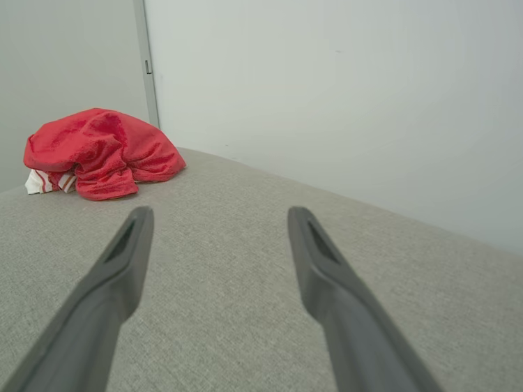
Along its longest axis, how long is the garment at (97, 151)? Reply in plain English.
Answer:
202mm.
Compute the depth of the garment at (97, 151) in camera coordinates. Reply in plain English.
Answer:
431mm.
